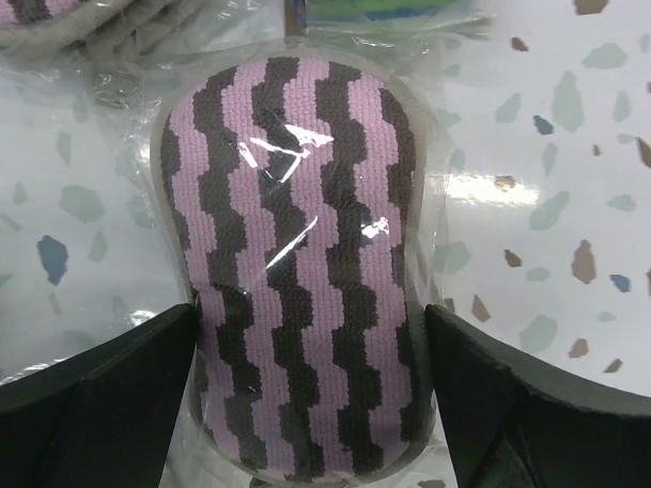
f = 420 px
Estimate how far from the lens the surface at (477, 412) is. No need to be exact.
10 cm

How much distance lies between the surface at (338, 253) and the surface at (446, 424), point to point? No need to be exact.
6 cm

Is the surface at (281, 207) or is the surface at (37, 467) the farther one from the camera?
the surface at (281, 207)

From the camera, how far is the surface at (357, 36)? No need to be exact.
18 cm

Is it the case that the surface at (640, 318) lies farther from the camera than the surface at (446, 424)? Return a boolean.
true

